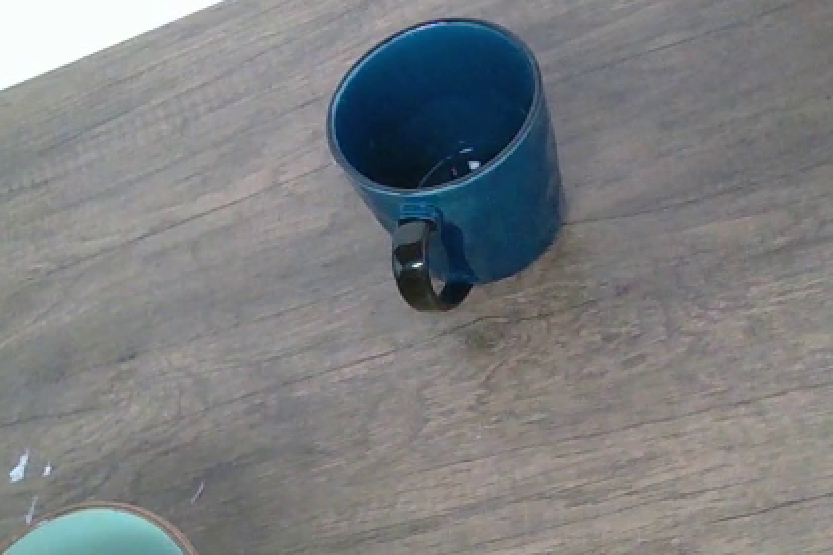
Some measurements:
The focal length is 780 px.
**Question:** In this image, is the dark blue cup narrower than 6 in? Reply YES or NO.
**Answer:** YES

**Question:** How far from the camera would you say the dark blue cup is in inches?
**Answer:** 14.6 in

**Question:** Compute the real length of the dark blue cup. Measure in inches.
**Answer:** 4.5 in

